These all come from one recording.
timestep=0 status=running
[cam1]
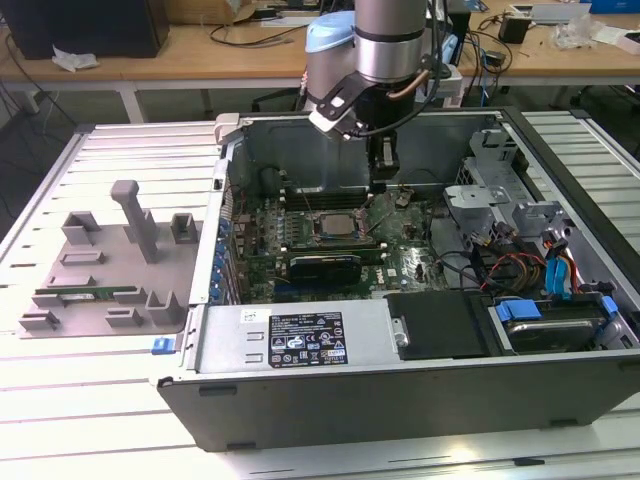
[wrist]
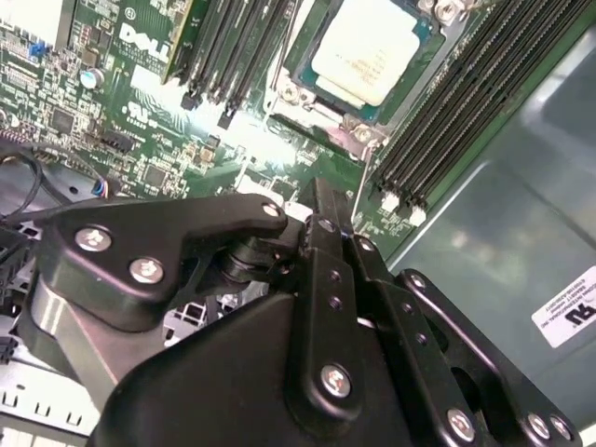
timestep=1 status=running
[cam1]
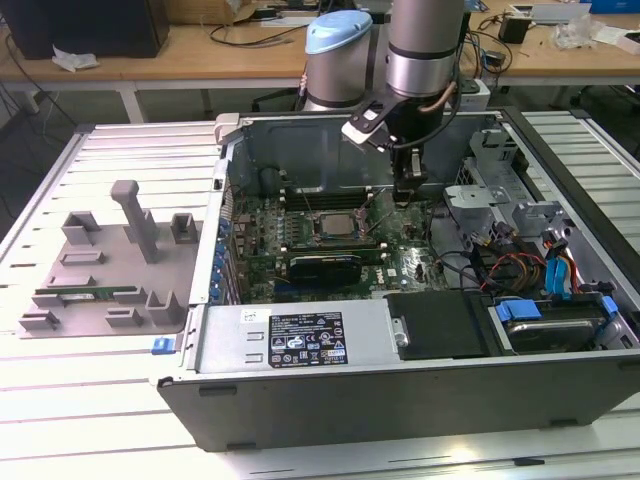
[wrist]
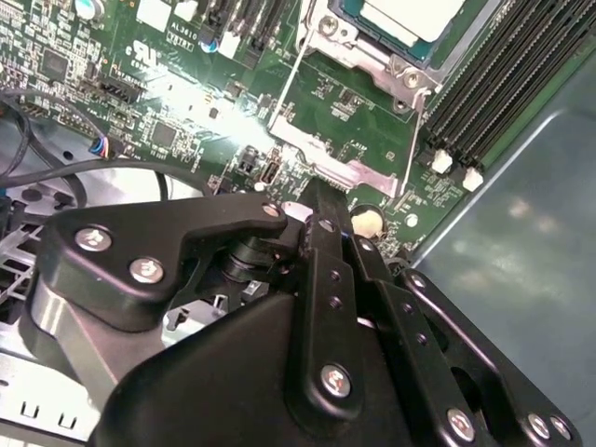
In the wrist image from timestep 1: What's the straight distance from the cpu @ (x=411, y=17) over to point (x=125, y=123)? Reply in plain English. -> My estimate is 5.9 in.
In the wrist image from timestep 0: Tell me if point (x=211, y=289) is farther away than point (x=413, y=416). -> yep
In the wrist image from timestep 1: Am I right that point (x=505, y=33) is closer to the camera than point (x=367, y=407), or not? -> nope
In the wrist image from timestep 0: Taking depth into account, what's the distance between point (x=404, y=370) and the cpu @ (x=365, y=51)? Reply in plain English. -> Approximately 6.1 in.
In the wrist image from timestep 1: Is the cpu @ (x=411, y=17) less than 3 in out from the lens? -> nope
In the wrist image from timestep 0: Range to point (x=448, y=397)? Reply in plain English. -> It's roughly 2.9 in from the lens.
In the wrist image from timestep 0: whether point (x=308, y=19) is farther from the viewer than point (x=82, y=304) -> yep
